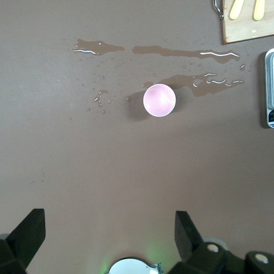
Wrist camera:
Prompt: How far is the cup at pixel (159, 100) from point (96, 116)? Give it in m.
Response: approx. 0.180 metres

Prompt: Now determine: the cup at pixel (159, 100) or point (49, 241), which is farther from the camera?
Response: point (49, 241)

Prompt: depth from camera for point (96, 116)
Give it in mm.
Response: approx. 617 millimetres

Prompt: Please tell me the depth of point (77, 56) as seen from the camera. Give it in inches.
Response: approx. 22.8 inches

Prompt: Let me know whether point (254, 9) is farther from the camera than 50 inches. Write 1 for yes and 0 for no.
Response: 0

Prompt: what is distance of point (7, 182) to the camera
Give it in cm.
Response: approx. 65.4 centimetres

